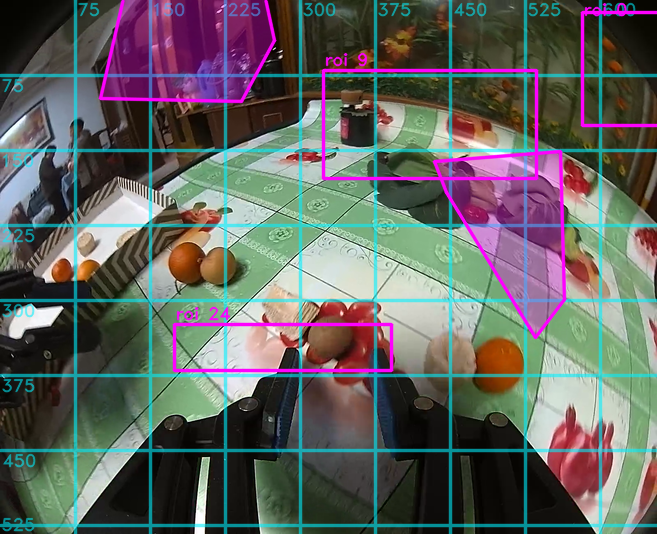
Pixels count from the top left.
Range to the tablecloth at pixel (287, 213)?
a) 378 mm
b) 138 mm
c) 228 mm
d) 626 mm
c
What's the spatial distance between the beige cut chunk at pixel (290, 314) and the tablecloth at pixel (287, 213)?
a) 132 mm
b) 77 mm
a
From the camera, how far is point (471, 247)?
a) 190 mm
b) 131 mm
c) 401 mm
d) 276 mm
a
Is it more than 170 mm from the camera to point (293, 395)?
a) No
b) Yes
a
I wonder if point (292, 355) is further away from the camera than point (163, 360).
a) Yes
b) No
b
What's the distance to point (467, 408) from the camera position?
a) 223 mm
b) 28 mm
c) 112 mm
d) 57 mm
c
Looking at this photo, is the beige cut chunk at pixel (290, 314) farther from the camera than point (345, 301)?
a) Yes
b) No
b
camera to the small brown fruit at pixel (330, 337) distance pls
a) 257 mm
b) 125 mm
b
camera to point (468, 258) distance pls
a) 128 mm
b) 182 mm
b
